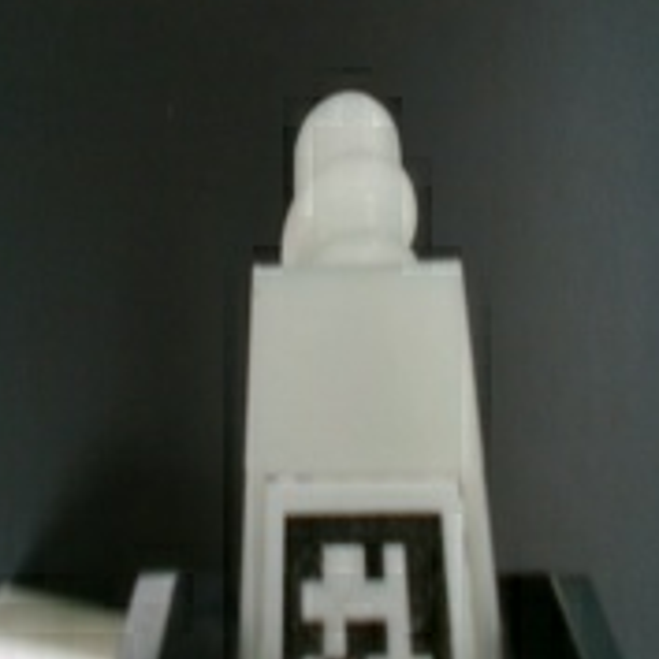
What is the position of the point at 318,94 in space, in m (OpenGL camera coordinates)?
(-0.004, 0.044, -0.192)

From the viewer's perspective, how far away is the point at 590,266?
0.647ft

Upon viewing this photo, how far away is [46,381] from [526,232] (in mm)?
157

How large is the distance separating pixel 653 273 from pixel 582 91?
0.04 meters

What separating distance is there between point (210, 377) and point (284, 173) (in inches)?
1.74

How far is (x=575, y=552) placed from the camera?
0.19 metres

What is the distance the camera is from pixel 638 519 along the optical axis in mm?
196

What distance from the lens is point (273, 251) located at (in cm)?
19.0

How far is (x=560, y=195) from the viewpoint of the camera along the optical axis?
0.20 meters

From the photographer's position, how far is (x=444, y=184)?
7.65 inches

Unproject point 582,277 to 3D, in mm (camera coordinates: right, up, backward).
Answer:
(84, 10, -197)

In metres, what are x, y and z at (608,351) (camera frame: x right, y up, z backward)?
(0.092, -0.004, -0.197)

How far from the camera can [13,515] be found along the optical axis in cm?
18.1

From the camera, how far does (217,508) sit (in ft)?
0.61

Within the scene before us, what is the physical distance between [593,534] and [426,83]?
9.9 cm

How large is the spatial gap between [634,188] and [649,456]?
0.05m

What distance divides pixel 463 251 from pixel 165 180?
98mm

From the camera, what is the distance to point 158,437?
0.18 meters
